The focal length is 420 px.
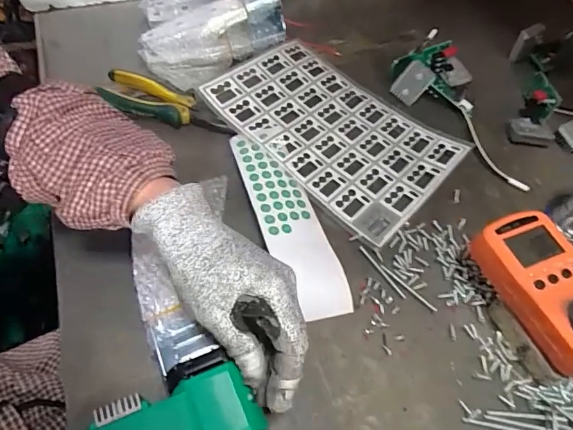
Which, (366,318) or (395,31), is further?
(395,31)

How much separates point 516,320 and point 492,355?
4.0cm

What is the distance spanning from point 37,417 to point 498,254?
0.507 meters

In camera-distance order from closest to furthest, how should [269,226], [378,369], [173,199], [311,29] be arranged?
[173,199]
[378,369]
[269,226]
[311,29]

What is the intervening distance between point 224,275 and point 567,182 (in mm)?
411

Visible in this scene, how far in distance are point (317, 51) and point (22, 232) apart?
2.567 feet

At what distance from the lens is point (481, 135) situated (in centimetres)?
50.8

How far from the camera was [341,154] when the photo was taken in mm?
464

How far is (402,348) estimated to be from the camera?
0.362 m

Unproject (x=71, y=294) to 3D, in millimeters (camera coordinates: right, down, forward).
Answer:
(-192, 71, 365)

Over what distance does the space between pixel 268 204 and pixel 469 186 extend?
0.732 feet

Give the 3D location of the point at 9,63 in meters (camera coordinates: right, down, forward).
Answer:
(-0.213, -0.116, 0.312)

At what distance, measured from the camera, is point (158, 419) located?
0.274 metres

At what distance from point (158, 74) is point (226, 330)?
1.195 ft

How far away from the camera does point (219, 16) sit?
1.645ft

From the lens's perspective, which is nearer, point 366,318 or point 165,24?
point 366,318

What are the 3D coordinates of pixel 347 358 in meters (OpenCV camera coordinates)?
(0.051, 0.122, 0.356)

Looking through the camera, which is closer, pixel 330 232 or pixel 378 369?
pixel 378 369

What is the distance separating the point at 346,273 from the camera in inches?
15.57

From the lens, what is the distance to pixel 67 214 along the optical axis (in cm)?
29.1

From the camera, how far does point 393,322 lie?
0.372 metres

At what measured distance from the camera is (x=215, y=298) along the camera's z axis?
0.892ft

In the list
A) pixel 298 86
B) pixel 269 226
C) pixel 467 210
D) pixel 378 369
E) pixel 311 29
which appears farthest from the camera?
pixel 311 29
